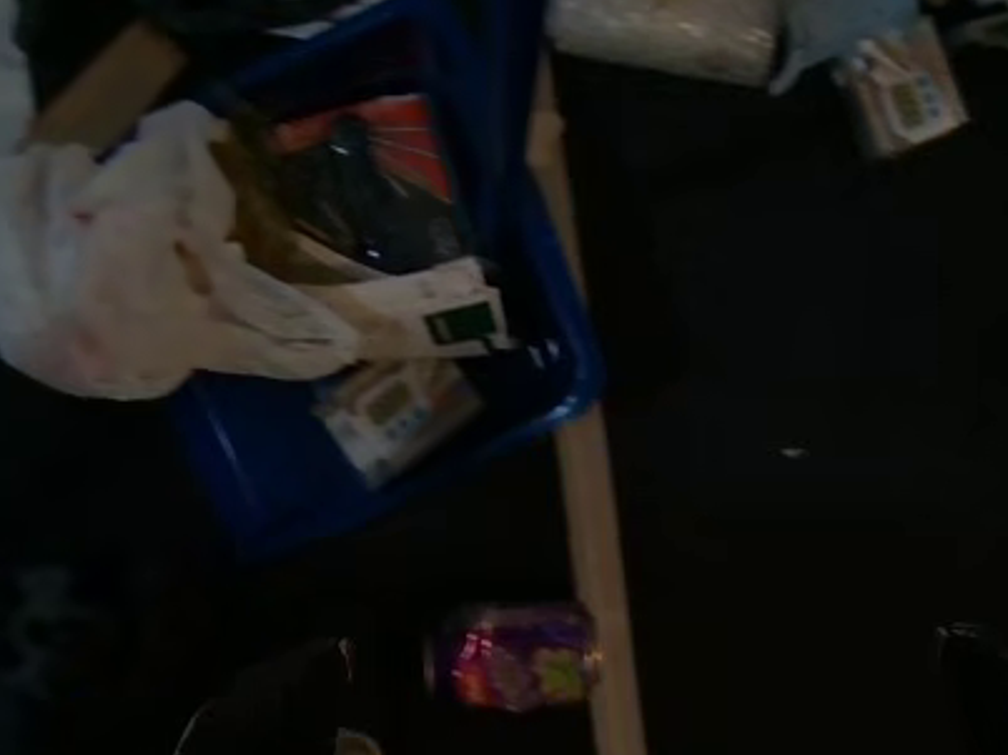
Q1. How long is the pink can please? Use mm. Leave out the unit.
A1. 92

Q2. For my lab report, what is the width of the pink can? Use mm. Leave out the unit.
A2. 56

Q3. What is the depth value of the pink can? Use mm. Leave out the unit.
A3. 535

